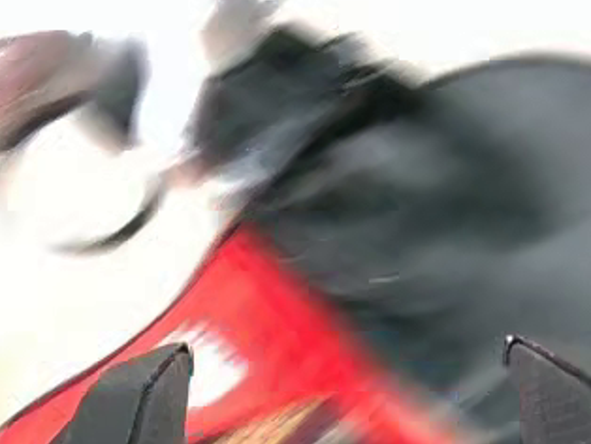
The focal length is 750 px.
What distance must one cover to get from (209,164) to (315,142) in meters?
0.039

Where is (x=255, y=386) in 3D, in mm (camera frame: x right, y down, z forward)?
(-13, 52, 230)

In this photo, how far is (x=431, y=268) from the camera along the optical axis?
247mm

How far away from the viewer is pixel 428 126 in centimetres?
28.4

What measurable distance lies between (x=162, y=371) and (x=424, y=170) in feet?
0.651

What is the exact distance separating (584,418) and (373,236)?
17.9cm

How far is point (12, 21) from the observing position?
10.05 inches

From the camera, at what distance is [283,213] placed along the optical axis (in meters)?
0.269

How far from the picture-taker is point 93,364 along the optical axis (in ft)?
0.951

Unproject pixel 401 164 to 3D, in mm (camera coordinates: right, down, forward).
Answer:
(38, -20, 275)

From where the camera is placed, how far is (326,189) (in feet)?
0.892

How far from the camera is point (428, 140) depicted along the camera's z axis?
0.280 metres

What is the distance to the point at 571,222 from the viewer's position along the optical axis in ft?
0.810

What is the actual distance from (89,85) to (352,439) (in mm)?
156

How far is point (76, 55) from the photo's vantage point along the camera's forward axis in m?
0.264

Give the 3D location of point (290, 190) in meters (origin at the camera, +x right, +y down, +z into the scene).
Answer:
(-0.002, -0.011, 0.273)

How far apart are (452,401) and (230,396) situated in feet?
0.224
